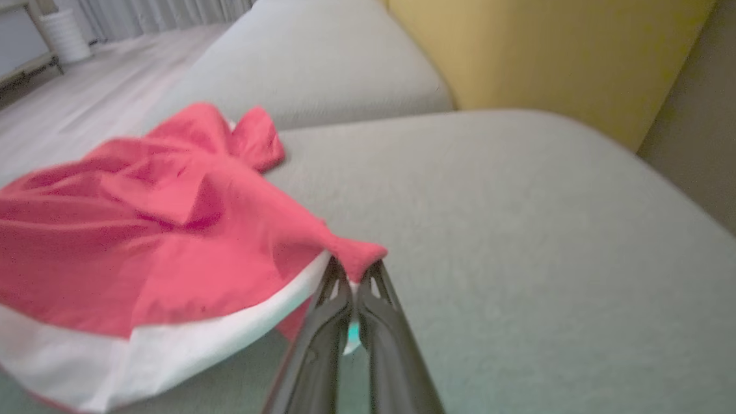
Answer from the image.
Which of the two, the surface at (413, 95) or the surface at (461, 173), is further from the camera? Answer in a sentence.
Of the surface at (413, 95) and the surface at (461, 173), the one with the larger depth is the surface at (413, 95).
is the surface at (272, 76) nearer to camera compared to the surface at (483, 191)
no
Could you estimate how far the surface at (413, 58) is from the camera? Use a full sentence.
The distance from the camera to the surface at (413, 58) comes out to 64.8 centimetres.
